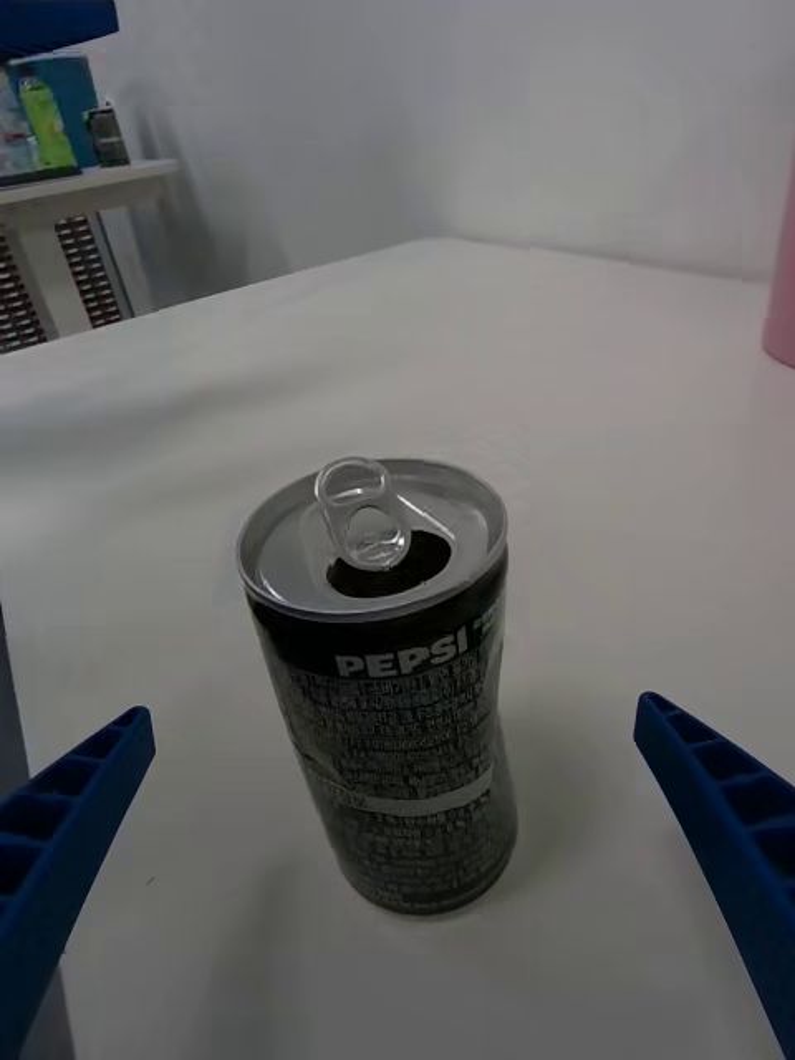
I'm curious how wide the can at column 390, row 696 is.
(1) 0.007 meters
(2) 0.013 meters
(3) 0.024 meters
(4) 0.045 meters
4
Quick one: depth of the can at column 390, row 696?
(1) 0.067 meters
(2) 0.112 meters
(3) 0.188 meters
2
